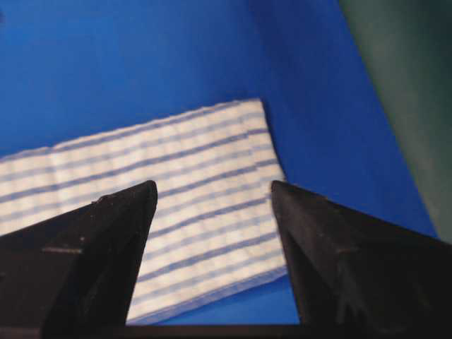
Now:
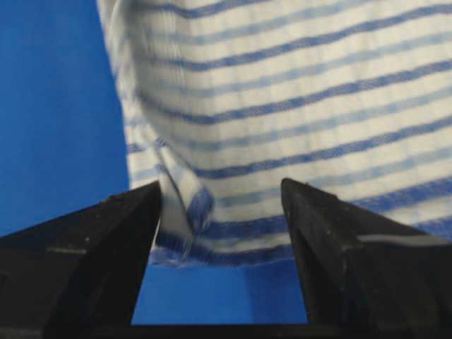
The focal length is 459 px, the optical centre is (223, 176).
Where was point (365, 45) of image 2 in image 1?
out of view
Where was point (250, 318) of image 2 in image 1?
out of view
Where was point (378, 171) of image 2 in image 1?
out of view
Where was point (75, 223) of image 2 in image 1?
on the gripper
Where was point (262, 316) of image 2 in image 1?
out of view
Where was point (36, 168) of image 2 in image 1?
out of view
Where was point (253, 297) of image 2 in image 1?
out of view
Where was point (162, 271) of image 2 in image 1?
out of view
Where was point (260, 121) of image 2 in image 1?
out of view
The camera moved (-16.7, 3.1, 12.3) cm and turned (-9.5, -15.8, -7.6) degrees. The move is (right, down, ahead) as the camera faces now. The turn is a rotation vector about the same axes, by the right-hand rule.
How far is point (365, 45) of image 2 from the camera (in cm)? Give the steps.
Same point in image 1: out of view, so can't triangulate
Estimated depth ~ 21.8 cm
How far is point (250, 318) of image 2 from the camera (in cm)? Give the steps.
Same point in image 1: out of view, so can't triangulate
Estimated depth ~ 19.6 cm
